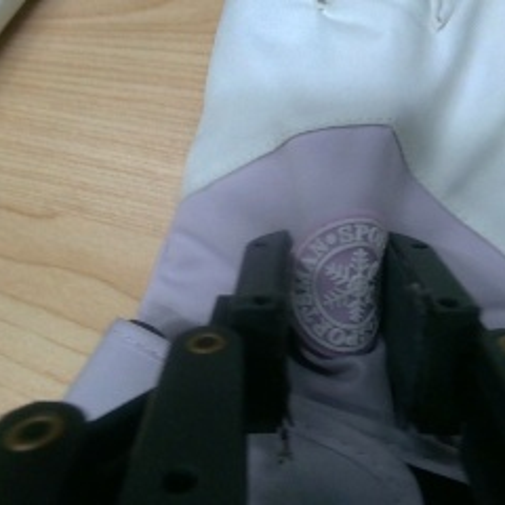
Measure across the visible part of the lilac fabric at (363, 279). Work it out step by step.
Actual size ≈ 5.7 cm
Opposite edges: (302, 397), (415, 181)
Apparent size = √((415 - 302)² + (397 - 181)²) = 244 px
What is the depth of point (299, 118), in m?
0.103
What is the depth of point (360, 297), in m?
0.093
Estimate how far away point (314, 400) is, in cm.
9.3
